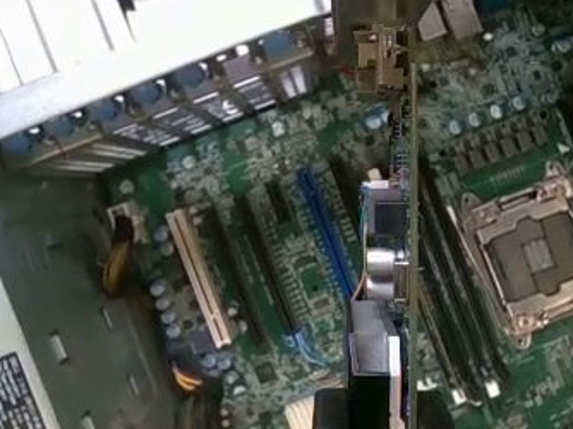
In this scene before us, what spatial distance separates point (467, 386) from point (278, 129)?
194 mm

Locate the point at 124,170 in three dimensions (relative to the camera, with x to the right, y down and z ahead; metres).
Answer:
(-0.098, -0.027, 0.418)

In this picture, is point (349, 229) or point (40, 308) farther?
point (349, 229)

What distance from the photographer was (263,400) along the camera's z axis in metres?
0.420

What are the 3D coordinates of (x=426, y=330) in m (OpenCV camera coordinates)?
(0.085, 0.070, 0.410)

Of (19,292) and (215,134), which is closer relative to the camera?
(19,292)

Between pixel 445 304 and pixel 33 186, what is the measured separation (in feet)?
0.788

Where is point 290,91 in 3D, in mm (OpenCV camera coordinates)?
(3, -69, 382)

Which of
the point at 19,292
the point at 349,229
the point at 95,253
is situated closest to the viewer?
the point at 19,292

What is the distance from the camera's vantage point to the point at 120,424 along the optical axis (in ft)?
1.097

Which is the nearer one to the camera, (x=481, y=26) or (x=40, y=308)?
(x=40, y=308)

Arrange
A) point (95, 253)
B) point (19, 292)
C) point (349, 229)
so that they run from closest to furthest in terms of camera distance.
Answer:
point (19, 292) → point (95, 253) → point (349, 229)

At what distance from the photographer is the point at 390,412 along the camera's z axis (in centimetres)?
14.8

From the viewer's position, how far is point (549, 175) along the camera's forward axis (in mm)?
402

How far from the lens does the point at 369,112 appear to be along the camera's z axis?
1.325 ft

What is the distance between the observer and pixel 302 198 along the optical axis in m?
0.412

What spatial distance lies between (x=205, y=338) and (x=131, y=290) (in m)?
0.053

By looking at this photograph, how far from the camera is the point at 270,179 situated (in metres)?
0.414

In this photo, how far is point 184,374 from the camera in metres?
0.393

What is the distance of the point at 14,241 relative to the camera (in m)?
0.301

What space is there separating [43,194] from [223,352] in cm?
14.5

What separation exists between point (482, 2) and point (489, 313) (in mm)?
187

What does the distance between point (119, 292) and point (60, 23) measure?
183 mm
